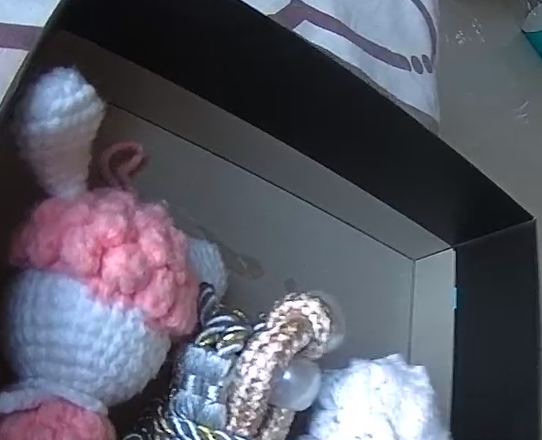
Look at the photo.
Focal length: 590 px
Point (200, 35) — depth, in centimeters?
about 17.5 centimeters
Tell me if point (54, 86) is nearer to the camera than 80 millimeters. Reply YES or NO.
NO
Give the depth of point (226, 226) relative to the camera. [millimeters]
about 219 millimeters
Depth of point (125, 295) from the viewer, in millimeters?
about 131 millimeters
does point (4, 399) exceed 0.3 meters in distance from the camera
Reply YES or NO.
NO
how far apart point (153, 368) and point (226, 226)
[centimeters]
about 8.6 centimeters
